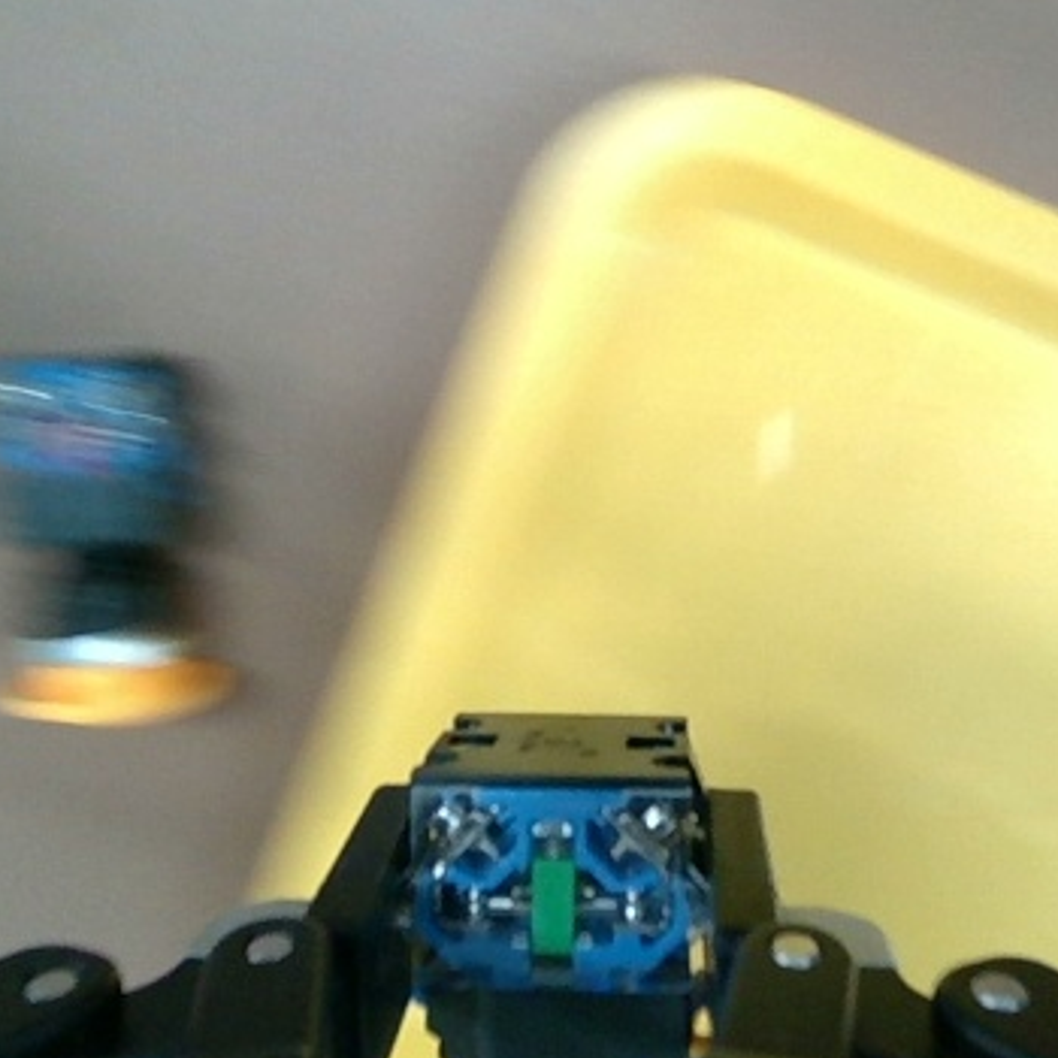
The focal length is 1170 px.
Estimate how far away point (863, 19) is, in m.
0.257
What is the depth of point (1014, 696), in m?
0.280
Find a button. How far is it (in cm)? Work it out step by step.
Location: (551, 887)
Opposite edges: (554, 856), (554, 959)
Size in pixels = 959 − 856 = 103 px
Real size ≈ 1.2 cm
Distance = focal length × real size / size in pixels = 1170 × 1.2 / 103 = 13.6 cm
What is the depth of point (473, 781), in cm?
13.5
